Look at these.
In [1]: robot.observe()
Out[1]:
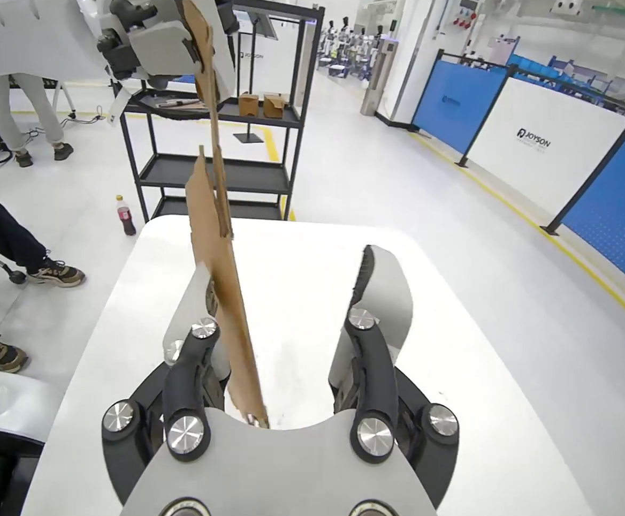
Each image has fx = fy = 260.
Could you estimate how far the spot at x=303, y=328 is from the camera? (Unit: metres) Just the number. 0.377
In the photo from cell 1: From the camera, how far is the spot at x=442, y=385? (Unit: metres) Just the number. 0.359
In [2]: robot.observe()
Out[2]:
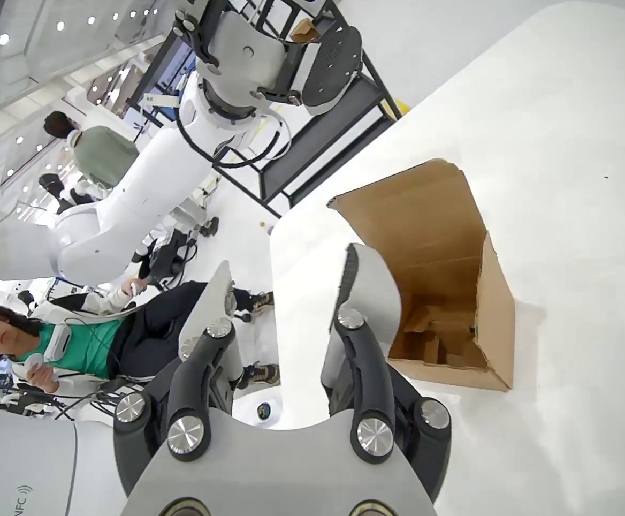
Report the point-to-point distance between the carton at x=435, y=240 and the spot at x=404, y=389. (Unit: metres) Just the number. 0.139
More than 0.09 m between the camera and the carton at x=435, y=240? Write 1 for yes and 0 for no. 1
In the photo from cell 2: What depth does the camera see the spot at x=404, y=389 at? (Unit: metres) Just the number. 0.077
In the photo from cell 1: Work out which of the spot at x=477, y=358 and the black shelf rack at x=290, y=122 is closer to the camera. spot at x=477, y=358
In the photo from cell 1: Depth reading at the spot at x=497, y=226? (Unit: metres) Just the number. 2.394
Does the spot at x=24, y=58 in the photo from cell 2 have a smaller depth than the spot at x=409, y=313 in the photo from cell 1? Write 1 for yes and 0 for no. 0
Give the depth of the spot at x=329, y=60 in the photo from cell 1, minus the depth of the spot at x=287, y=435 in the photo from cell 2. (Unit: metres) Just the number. 4.762
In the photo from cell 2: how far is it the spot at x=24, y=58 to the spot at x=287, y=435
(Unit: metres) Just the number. 6.078
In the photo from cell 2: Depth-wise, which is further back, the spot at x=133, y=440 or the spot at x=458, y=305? spot at x=458, y=305
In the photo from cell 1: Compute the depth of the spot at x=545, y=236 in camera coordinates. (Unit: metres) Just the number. 2.417
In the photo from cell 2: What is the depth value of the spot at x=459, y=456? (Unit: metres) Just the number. 0.205
